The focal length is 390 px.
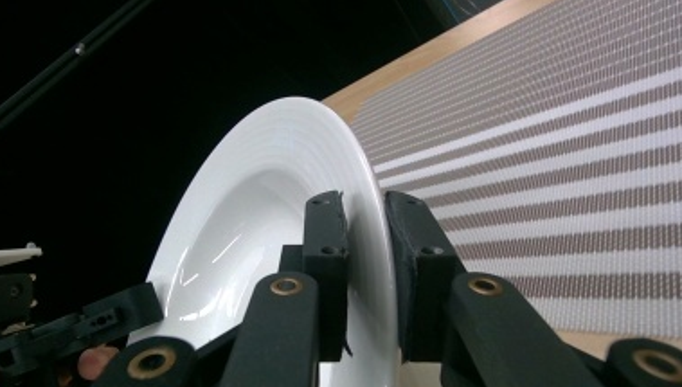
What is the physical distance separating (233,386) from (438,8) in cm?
154.1

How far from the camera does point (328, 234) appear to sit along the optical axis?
8.2cm

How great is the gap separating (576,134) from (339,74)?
1366 millimetres

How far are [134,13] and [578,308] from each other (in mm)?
1271

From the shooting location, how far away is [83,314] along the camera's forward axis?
20.9 centimetres

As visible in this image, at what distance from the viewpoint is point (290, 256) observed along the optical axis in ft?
0.288

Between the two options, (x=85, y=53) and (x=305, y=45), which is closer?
(x=85, y=53)

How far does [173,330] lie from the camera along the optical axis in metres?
0.209

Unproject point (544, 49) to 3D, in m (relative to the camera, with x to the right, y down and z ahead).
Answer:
(0.156, -0.111, 0.306)

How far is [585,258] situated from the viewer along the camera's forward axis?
0.176 meters

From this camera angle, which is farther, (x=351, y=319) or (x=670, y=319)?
(x=670, y=319)

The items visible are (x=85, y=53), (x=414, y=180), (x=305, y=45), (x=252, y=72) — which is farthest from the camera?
(x=305, y=45)

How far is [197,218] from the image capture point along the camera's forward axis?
0.723ft

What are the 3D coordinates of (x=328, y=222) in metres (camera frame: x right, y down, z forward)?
(-0.003, 0.006, 0.087)

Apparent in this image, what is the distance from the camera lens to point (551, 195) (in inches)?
8.30

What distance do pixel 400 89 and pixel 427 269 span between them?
15.93 inches

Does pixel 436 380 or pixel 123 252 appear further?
pixel 123 252

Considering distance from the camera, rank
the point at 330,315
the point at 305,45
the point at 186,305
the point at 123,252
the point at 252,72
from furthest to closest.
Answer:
the point at 305,45 → the point at 252,72 → the point at 123,252 → the point at 186,305 → the point at 330,315

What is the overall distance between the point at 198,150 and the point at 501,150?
1118 mm

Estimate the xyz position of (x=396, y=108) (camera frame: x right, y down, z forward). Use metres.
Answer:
(0.060, -0.091, 0.425)

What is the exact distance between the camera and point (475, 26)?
42.5 cm

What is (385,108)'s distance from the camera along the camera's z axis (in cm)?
44.5

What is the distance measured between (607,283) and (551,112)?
5.10 inches
